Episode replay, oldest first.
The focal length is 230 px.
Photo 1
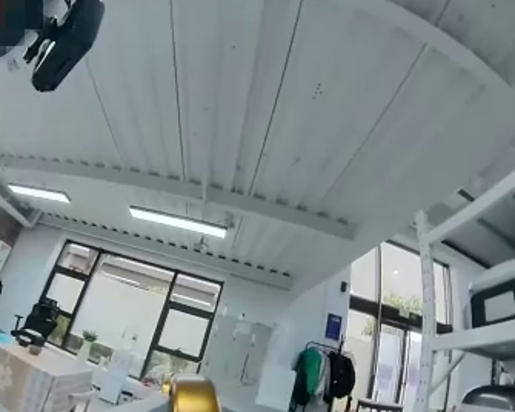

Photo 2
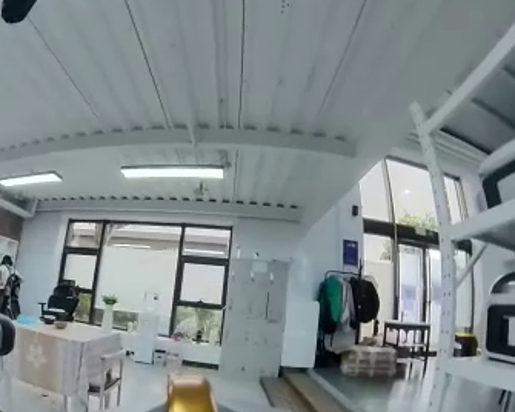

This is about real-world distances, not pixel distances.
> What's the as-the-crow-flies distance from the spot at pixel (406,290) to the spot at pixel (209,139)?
Roughly 4.06 m.
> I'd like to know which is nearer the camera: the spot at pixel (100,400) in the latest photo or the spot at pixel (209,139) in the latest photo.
The spot at pixel (100,400) in the latest photo.
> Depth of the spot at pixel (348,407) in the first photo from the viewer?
Roughly 2.64 m.
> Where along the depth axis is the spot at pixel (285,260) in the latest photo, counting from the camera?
Roughly 3.57 m.
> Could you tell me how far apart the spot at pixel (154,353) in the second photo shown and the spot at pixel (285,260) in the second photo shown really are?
Roughly 2.50 m.
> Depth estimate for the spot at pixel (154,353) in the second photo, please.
Roughly 2.77 m.
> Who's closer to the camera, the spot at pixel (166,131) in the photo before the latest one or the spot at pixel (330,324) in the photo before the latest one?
The spot at pixel (166,131) in the photo before the latest one.
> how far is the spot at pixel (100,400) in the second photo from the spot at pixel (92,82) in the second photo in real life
Roughly 2.55 m.
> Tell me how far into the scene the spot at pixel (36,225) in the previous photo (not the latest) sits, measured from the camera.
Roughly 3.43 m.
